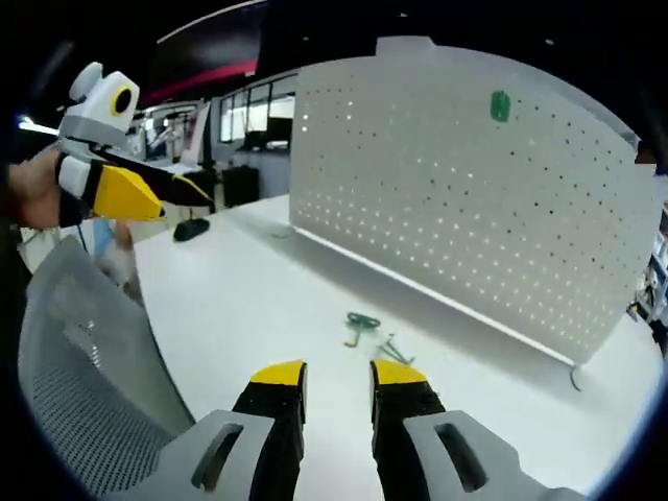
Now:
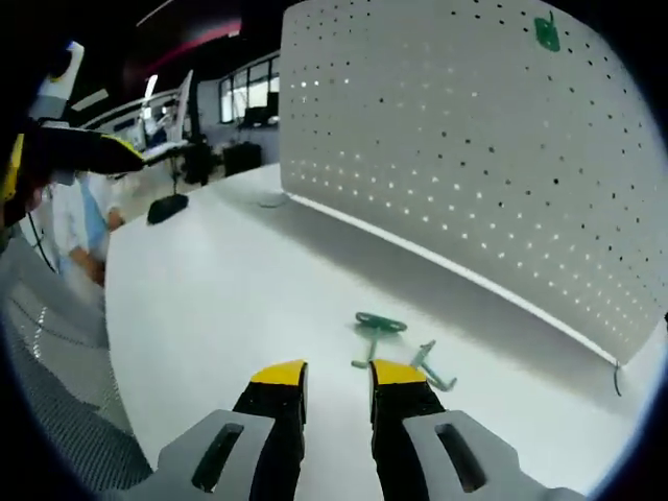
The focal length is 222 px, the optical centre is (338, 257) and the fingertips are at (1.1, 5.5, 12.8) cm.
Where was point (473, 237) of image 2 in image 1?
[444, 271]
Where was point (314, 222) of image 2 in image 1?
[315, 251]
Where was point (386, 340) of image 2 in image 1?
[367, 332]
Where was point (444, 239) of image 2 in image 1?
[421, 271]
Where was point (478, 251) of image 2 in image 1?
[449, 281]
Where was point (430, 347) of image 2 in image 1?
[394, 333]
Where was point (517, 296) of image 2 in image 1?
[480, 314]
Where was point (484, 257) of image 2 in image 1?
[454, 286]
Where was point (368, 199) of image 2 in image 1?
[358, 237]
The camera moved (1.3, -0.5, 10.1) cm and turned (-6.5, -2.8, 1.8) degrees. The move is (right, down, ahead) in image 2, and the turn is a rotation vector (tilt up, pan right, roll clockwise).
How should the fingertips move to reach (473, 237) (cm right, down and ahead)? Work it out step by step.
Match in image 1: (444, 271)
Lens distortion: too large to triangulate
Depth ~ 21.5 cm
Right of the camera ~ 15.2 cm
Down from the camera ~ -2.3 cm
From the fingertips = (right, down, depth) - fingertips = (15.2, -2.3, 21.5) - (1.1, 5.5, 12.8) = (14.1, -7.8, 8.7) cm
Is that point where the fingertips would close? no
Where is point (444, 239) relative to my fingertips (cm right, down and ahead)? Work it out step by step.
Match in image 1: (421, 271)
Lens distortion: too large to triangulate
Depth ~ 24.2 cm
Right of the camera ~ 12.6 cm
Down from the camera ~ -2.2 cm
From the fingertips = (right, down, depth) - fingertips = (12.6, -2.2, 24.2) - (1.1, 5.5, 12.8) = (11.5, -7.7, 11.4) cm
Is that point where the fingertips would close? no
